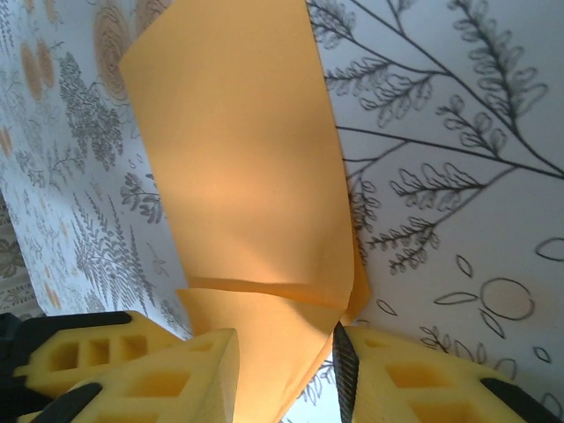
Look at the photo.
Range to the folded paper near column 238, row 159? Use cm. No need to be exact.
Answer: 11 centimeters
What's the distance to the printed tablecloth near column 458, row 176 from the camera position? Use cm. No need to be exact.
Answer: 7 centimeters
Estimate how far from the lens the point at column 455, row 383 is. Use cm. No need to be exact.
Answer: 6 centimeters
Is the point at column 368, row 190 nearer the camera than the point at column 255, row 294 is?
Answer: yes
